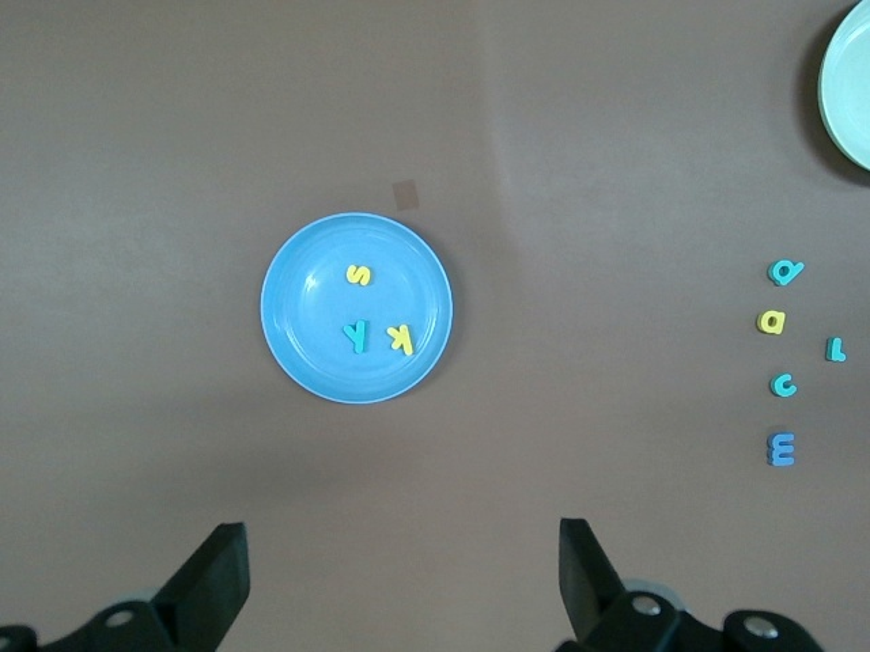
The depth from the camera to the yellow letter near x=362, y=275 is 56 cm.
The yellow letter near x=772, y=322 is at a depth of 57 cm.
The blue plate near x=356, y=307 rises 2 cm from the table.
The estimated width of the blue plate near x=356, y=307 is 20 cm.
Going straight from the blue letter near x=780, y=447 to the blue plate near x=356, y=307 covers 49 cm.
